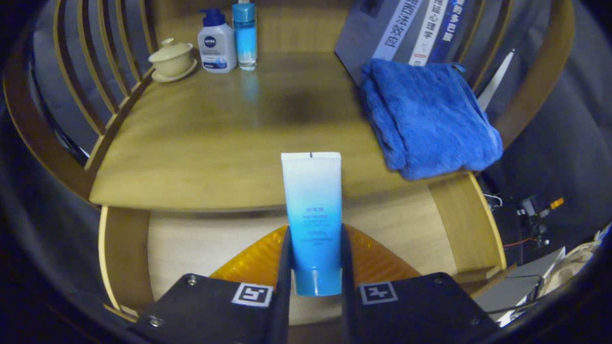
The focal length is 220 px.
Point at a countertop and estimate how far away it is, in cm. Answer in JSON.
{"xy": [233, 125], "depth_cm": 26.0}
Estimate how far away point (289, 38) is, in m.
0.396
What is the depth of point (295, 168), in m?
0.133
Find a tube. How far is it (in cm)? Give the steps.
Position in the image: (312, 218)
Opposite edges: (288, 224), (341, 223)
Apparent size = sqrt((341 - 288)^2 + (224 - 223)^2) = 53 px
Actual size: about 3.3 cm
Distance = focal length * actual size / apparent size = 220 * 3.3 / 53 = 13.7 cm
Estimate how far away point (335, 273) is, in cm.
11.3
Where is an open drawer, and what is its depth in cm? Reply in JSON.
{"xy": [187, 238], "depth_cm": 25.8}
